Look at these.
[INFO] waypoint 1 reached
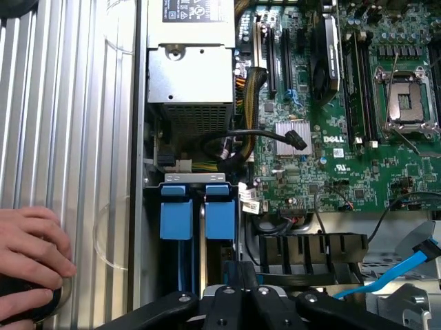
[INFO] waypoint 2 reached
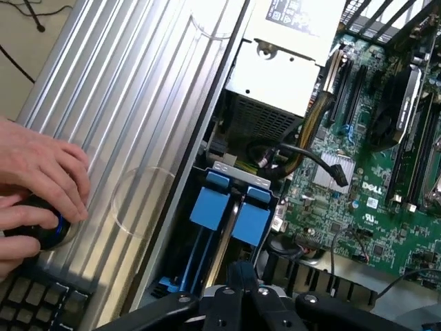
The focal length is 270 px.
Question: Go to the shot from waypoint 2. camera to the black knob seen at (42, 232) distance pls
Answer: Maybe 29.9 centimeters.

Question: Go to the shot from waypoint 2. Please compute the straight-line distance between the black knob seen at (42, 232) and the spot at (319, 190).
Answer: About 32.9 centimeters, straight-line.

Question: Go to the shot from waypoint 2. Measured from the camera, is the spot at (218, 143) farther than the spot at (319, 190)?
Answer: no

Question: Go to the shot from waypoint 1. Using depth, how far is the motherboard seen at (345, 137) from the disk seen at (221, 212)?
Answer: approx 23.6 centimeters

